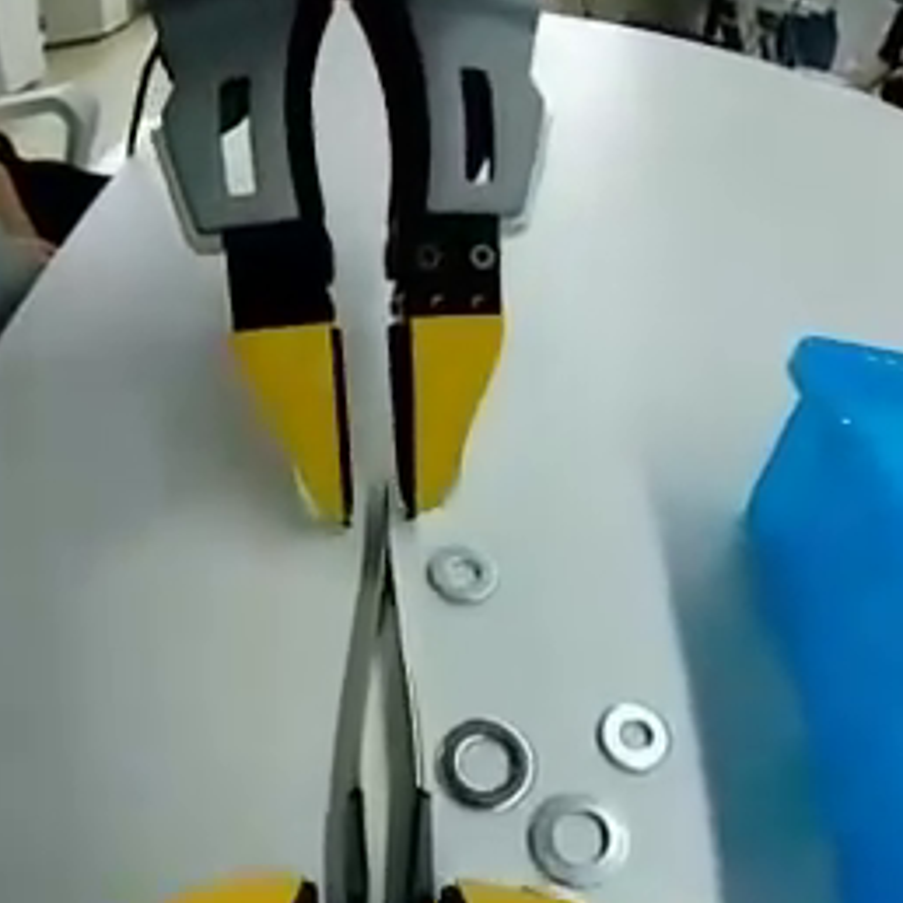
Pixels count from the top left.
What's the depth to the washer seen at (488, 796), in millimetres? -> 136 millimetres.
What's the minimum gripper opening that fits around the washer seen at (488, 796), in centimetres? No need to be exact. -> 2 centimetres.
